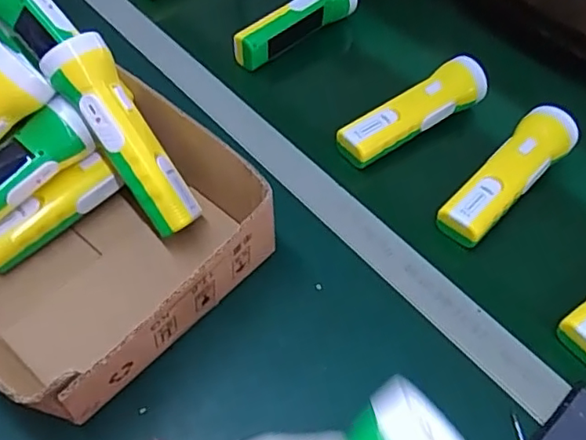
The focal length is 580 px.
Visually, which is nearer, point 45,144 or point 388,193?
point 45,144

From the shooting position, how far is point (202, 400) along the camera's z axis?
0.427 meters

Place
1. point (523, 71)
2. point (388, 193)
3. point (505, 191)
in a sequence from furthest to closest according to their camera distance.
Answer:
point (523, 71) → point (388, 193) → point (505, 191)

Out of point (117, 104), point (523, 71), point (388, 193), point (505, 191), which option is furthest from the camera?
point (523, 71)

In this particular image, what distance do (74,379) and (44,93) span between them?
0.233 m

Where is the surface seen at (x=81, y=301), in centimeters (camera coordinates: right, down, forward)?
(-16.6, 6.4, 45.3)

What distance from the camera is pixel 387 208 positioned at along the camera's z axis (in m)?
0.619

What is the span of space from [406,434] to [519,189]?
1.165 feet

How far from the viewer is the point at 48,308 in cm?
45.0

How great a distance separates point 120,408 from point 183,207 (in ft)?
0.513

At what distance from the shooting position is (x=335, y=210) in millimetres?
523

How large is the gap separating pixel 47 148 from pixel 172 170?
10.2cm

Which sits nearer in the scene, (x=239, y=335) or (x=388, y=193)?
(x=239, y=335)

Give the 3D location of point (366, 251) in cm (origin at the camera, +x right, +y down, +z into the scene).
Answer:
(6.4, 2.8, 49.9)

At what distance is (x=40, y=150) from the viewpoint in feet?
1.486

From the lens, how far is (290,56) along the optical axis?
691mm

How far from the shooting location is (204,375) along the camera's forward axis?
434 millimetres

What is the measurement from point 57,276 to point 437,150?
0.413 m

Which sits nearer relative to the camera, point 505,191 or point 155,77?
point 505,191

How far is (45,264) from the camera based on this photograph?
482mm

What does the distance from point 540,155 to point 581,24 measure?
9.14 inches

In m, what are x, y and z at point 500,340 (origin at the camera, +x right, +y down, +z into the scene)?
(0.163, 0.095, 0.453)

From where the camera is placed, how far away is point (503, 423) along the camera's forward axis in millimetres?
411
